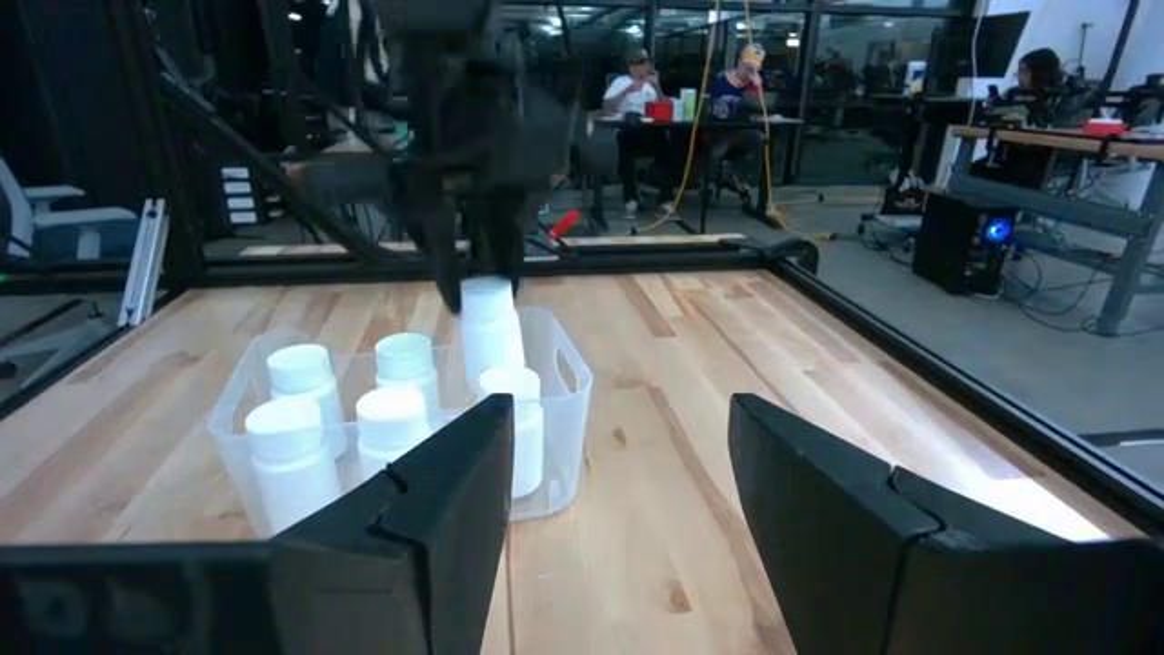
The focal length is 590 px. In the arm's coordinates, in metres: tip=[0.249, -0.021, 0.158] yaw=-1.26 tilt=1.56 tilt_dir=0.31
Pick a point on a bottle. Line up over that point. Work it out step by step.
Bottle: at (293, 463)
Spot straight below the gripper: below the picture
Error right in the picture ~ -0.150 m
Error up in the picture ~ 0.146 m
Picture right, in the arm's axes = (cos(yaw), sin(yaw)) = (cos(-1.26), sin(-1.26)) = (0.306, -0.952)
Picture up, in the arm's axes = (-sin(yaw), cos(yaw)) = (0.952, 0.306)
Move = error right * picture right + error up * picture up = -0.150 * (0.306, -0.952) + 0.146 * (0.952, 0.306) = (0.093, 0.187) m
Goal = tip + move = (0.249, -0.021) + (0.093, 0.187) = (0.342, 0.166) m
Distance to move = sqrt(0.093**2 + 0.187**2) = 0.209 m
Already lined up (within 0.02 m)? 0.209 >= 0.02, so no
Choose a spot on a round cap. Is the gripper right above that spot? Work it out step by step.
Round cap: at (297, 364)
Spot straight below the gripper: below the picture
Error right in the picture ~ -0.152 m
Error up in the picture ~ 0.172 m
Picture right, in the arm's axes = (cos(yaw), sin(yaw)) = (cos(-1.26), sin(-1.26)) = (0.306, -0.952)
Picture up, in the arm's axes = (-sin(yaw), cos(yaw)) = (0.952, 0.306)
Move = error right * picture right + error up * picture up = -0.152 * (0.306, -0.952) + 0.172 * (0.952, 0.306) = (0.117, 0.197) m
Goal = tip + move = (0.249, -0.021) + (0.117, 0.197) = (0.366, 0.176) m
Distance to move = sqrt(0.117**2 + 0.197**2) = 0.229 m
Lined up (within 0.02 m)? 0.229 >= 0.02, so no
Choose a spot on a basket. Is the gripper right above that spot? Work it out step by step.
Basket: at (551, 353)
Spot straight below the gripper: below the picture
Error right in the picture ~ -0.031 m
Error up in the picture ~ 0.285 m
Picture right, in the arm's axes = (cos(yaw), sin(yaw)) = (cos(-1.26), sin(-1.26)) = (0.306, -0.952)
Picture up, in the arm's axes = (-sin(yaw), cos(yaw)) = (0.952, 0.306)
Move = error right * picture right + error up * picture up = -0.031 * (0.306, -0.952) + 0.285 * (0.952, 0.306) = (0.262, 0.117) m
Goal = tip + move = (0.249, -0.021) + (0.262, 0.117) = (0.511, 0.096) m
Distance to move = sqrt(0.262**2 + 0.117**2) = 0.287 m
Lined up (within 0.02 m)? 0.287 >= 0.02, so no
